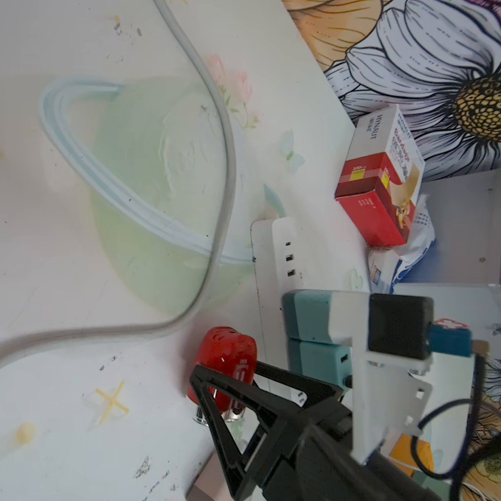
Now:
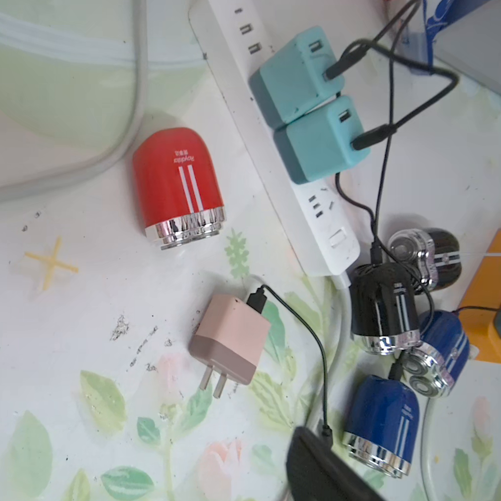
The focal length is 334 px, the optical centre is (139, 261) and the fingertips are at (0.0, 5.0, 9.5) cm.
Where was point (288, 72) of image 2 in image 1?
[316, 312]
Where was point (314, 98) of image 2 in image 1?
[327, 337]
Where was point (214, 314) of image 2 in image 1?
[216, 478]
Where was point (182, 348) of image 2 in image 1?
[181, 494]
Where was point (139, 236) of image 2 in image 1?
[178, 392]
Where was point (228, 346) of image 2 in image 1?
out of view
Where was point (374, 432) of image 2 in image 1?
out of view
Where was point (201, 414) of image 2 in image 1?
out of view
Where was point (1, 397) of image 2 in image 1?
out of view
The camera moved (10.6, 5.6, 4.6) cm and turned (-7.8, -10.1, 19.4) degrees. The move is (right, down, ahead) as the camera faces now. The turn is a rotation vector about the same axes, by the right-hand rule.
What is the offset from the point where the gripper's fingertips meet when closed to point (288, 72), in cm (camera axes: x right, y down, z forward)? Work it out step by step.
Match in image 1: (316, 312)
Lens distortion: small, but non-square pixels can throw off triangulation
Depth by eye ≈ 21.3 cm
Right of the camera ≈ 9.6 cm
Down from the camera ≈ -11.3 cm
Offset = (right, down, depth) − fingertips = (9.6, -11.3, 21.3) − (0.0, 5.0, 9.5) = (9.6, -16.3, 11.8) cm
Would closing now pinch that exact spot? no
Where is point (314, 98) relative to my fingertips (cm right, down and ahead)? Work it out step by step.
Match in image 1: (327, 337)
Lens distortion: small, but non-square pixels can throw off triangulation
Depth by eye ≈ 20.8 cm
Right of the camera ≈ 11.0 cm
Down from the camera ≈ -9.5 cm
Offset = (right, down, depth) − fingertips = (11.0, -9.5, 20.8) − (0.0, 5.0, 9.5) = (11.0, -14.5, 11.3) cm
Would closing now pinch that exact spot? no
